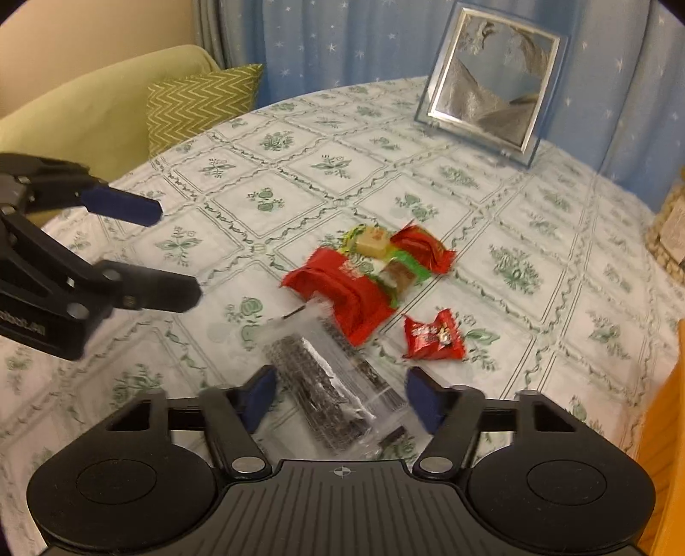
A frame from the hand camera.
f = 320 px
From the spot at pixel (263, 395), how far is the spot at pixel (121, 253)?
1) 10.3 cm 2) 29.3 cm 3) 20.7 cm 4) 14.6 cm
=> 3
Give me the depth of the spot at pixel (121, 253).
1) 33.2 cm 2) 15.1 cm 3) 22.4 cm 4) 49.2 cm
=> 3
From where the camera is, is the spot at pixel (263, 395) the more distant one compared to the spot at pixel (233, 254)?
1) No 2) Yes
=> 1
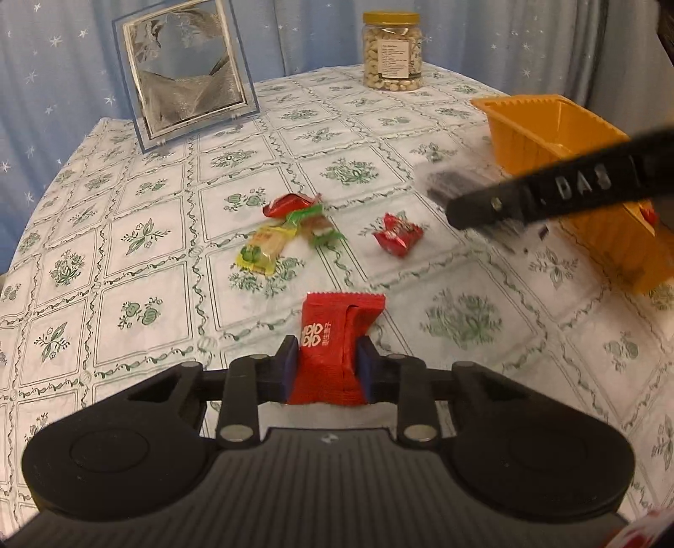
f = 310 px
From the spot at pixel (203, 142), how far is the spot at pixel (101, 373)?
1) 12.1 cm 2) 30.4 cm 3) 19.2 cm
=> 2
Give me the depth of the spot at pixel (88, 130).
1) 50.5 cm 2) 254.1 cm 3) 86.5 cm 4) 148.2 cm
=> 1
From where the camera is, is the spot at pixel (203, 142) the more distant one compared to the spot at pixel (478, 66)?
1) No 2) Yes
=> 1
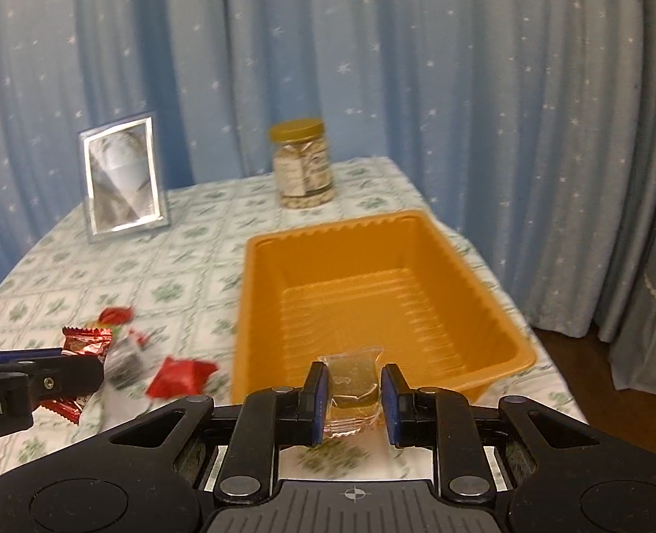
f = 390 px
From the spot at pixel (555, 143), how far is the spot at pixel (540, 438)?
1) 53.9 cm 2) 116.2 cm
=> 2
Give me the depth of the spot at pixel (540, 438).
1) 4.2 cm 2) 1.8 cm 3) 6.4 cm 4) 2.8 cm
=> 3
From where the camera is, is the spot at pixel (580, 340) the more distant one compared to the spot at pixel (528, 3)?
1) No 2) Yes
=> 2
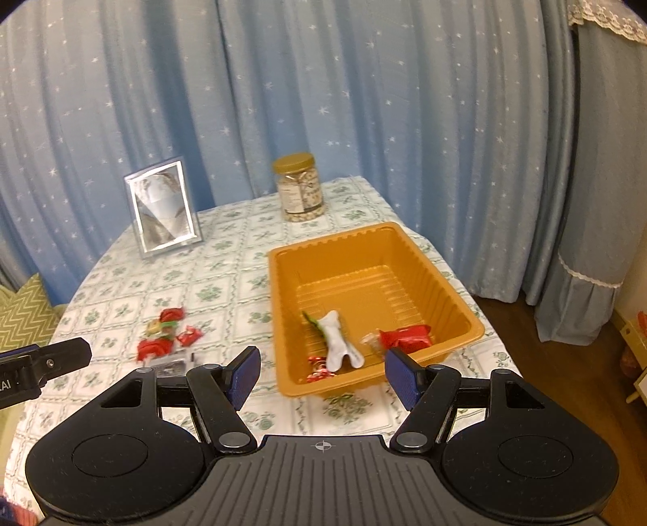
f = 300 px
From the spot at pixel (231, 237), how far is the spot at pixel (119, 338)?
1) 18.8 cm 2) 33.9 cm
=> 2
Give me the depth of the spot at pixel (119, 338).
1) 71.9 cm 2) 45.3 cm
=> 2
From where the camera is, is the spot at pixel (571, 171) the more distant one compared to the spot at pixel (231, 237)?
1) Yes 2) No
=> 1
